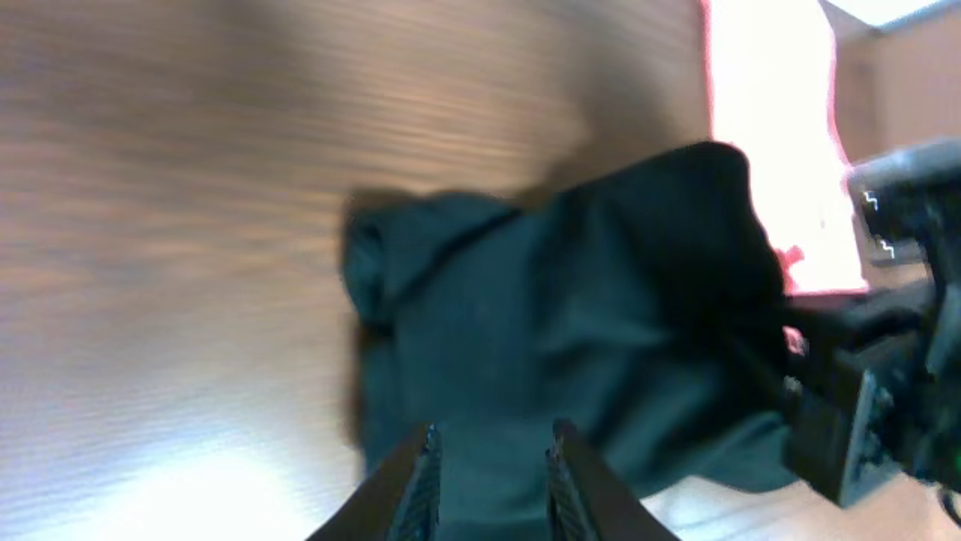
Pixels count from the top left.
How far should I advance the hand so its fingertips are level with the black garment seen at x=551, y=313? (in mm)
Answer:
Estimated 195 millimetres.
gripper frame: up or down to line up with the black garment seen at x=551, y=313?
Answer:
It's down.
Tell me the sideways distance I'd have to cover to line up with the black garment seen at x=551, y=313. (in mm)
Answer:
It's 43 millimetres right.
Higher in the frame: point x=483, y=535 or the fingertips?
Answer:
The fingertips are higher in the frame.
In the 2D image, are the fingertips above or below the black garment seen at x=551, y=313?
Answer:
In the 2D image, the fingertips are below the black garment seen at x=551, y=313.
